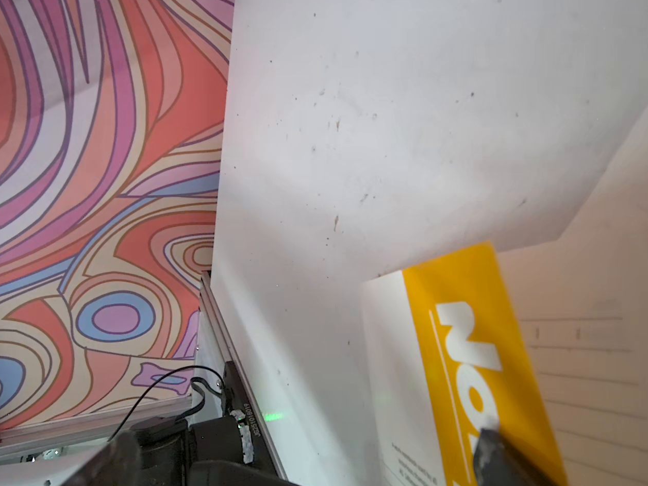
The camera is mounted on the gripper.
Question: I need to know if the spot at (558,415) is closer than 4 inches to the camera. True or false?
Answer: False

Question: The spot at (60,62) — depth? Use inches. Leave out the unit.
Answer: 17.3

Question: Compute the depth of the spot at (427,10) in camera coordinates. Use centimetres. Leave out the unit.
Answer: 17.8

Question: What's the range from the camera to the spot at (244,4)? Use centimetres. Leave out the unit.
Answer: 42.1

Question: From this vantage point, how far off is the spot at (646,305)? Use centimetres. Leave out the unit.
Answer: 10.4

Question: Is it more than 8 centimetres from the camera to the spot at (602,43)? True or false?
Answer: True

